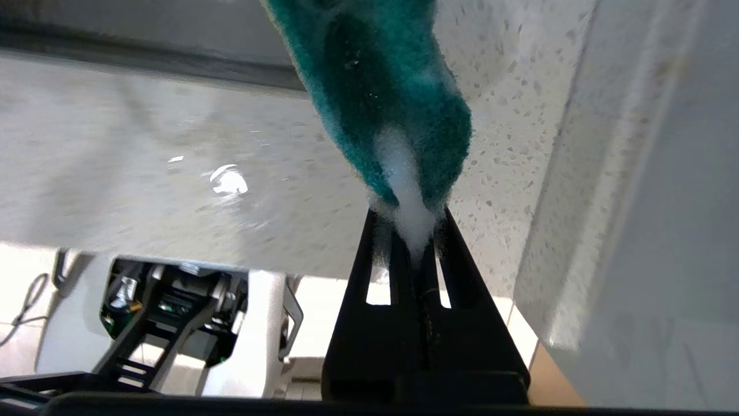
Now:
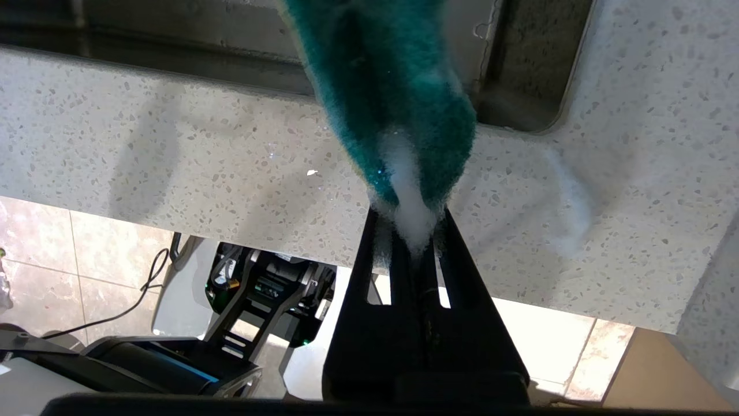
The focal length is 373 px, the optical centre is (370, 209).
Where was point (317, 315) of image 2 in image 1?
[234, 330]
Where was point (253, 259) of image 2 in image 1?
[155, 276]
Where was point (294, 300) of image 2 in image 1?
[204, 316]
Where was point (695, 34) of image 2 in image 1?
out of view
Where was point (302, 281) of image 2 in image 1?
[214, 294]
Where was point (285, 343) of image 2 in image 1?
[200, 364]
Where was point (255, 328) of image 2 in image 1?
[160, 352]
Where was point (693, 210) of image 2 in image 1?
[508, 168]
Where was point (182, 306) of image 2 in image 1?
[73, 337]
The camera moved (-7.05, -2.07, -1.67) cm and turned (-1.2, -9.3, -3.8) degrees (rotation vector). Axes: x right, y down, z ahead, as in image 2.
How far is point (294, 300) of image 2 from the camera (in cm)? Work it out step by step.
In image 1: (204, 316)
Lens distortion: small
Corrected for the turn = (204, 316) rotated by (1.2, 9.3, 3.8) degrees = (267, 293)
Disparity in x = 267 − 294 = -27 px
Pixels from centre = 267 − 370 = -103 px
Depth = (focal length × move right − pixels from centre × move ahead) / disparity = (373 × (-7.05) − (-103) × (-1.67)) / (-27) = (-2629.65 − 172.01) / (-27) = -2801.66 / (-27) = 103.8 cm
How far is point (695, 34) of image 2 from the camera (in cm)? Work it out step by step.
In image 1: out of view, so can't triangulate
Depth by eye ≈ 17.8 cm
